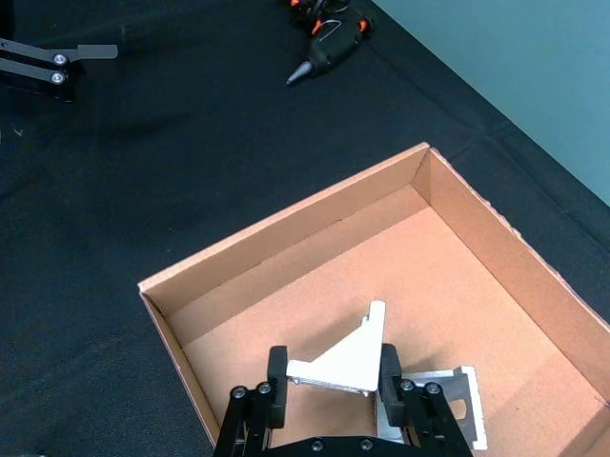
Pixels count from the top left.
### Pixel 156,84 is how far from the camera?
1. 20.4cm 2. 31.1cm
2.

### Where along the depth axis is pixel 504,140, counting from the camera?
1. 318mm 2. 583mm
1.

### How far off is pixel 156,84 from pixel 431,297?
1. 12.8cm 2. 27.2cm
2.

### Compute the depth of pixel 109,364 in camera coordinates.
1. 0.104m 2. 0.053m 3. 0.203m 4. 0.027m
3.

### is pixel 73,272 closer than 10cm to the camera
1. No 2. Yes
1.

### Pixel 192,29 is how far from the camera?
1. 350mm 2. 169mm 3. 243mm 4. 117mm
1.

